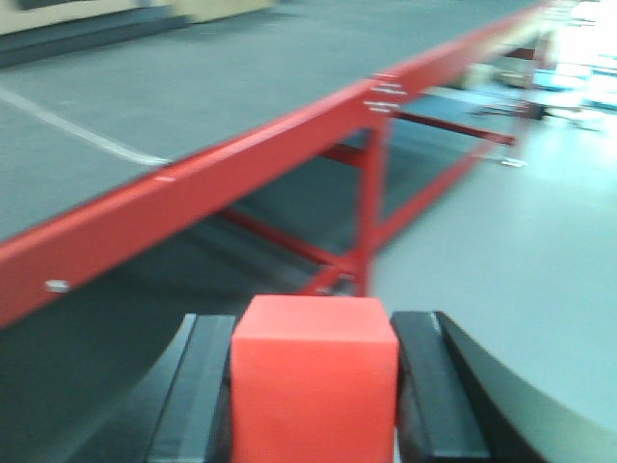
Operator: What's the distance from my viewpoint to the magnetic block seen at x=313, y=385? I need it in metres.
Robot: 0.100
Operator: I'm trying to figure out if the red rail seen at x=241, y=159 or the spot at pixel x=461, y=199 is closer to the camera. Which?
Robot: red rail seen at x=241, y=159
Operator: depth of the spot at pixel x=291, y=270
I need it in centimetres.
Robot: 175.0
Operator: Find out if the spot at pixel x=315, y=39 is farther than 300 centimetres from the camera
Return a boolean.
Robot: False
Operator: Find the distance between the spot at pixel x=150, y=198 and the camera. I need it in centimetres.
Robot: 71.5
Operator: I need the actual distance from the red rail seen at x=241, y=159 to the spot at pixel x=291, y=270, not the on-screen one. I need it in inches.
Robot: 38.1
